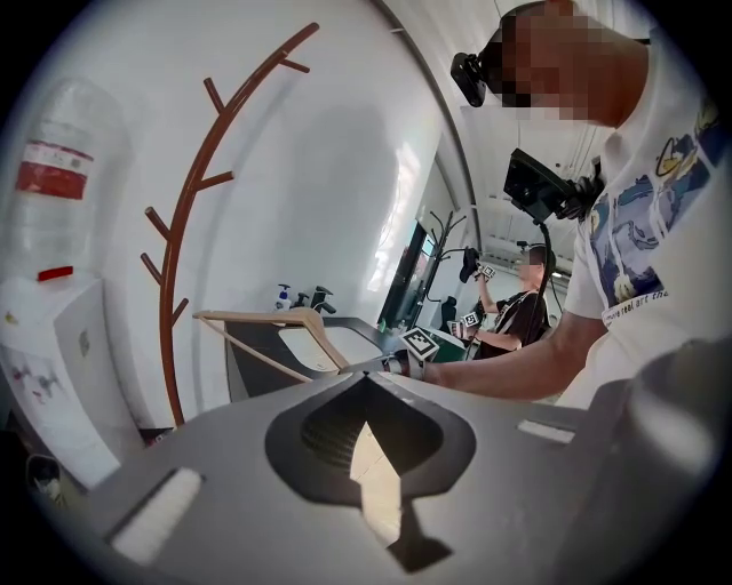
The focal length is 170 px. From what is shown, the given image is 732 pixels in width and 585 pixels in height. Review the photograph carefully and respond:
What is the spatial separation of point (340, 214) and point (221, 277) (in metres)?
0.584

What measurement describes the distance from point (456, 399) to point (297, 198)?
2.517ft

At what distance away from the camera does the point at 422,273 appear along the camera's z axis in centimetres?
239.9

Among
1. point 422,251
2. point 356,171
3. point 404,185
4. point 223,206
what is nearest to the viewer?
point 223,206

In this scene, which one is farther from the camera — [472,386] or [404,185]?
[404,185]

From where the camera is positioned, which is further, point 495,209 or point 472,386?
point 495,209

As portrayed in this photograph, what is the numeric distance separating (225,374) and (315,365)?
0.500m

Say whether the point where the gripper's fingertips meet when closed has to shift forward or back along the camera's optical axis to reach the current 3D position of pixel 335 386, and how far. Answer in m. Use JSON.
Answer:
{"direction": "back", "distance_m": 0.024}

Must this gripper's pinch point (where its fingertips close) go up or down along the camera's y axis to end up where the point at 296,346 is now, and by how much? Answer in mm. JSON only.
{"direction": "down", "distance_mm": 148}

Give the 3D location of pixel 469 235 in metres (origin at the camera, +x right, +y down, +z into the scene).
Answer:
(2.334, -1.232, 3.493)

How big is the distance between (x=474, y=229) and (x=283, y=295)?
4170 millimetres

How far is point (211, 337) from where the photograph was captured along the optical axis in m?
0.527

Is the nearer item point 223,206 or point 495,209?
point 223,206

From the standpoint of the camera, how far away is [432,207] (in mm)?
1990

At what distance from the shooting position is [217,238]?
462mm

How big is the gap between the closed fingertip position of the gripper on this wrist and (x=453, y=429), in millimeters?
65

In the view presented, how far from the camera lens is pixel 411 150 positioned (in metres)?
1.008

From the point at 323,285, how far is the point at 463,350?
1.808 metres

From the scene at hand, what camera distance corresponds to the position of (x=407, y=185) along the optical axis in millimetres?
1118

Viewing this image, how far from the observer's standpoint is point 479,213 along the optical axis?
289.2cm

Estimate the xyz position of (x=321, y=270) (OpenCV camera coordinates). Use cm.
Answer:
(-22.2, -9.8, 83.7)

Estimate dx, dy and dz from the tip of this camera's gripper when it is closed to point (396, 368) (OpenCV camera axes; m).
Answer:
(0.044, 0.084, 0.174)

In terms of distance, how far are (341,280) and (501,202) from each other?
10.508 ft

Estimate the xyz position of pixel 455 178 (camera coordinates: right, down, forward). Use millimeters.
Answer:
(1246, -1561, 2014)

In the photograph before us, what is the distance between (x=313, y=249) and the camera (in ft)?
2.507

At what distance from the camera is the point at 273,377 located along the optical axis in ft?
1.254

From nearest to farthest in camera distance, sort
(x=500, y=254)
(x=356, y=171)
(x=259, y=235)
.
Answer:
(x=259, y=235) < (x=356, y=171) < (x=500, y=254)
